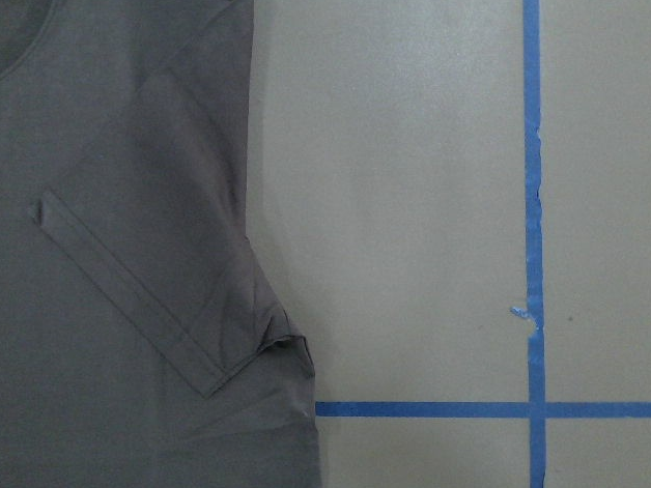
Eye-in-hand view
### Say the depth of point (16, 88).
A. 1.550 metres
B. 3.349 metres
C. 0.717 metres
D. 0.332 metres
D

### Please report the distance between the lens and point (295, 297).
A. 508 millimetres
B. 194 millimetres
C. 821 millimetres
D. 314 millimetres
D

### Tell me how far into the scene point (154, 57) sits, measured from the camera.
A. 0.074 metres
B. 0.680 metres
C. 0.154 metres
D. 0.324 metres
D

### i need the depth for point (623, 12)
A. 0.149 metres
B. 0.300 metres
B

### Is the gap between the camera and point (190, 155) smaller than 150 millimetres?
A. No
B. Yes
A

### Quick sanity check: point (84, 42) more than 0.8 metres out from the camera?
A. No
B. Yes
A

